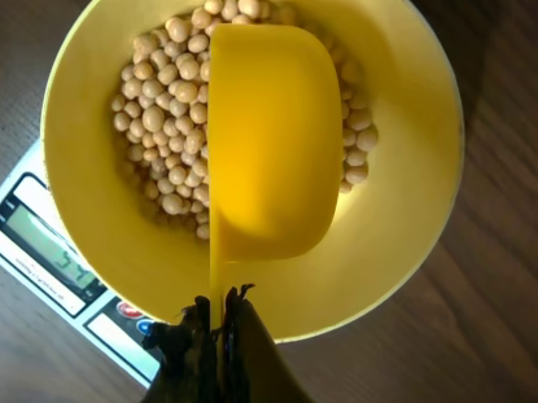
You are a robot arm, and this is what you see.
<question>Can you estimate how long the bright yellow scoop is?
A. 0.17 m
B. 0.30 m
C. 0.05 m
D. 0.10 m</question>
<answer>C. 0.05 m</answer>
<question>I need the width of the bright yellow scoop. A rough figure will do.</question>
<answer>0.03 m</answer>
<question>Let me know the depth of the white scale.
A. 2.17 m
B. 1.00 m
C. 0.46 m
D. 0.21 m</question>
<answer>D. 0.21 m</answer>
